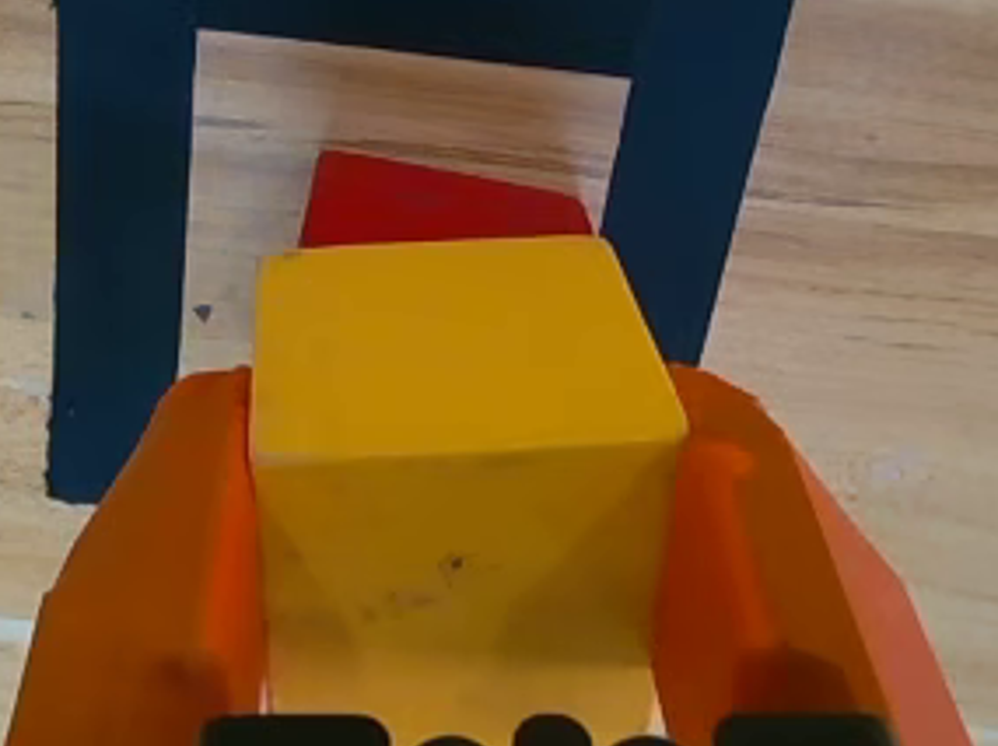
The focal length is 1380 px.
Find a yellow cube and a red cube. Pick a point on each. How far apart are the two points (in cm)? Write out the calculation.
Yellow cube: at (439, 436), depth ≈ 12.7 cm
Red cube: at (439, 201), depth ≈ 19.9 cm
Difference across the image ≈ 2.9 cm
Depth difference = 19.9 - 12.7 = 7.2 cm
Straight-line distance = sqrt(difference across the image^2 + depth difference^2) = sqrt(2.9^2 + 7.2^2) = 7.8 cm
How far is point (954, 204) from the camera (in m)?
0.203
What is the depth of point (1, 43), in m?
0.196
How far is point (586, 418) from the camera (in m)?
0.128
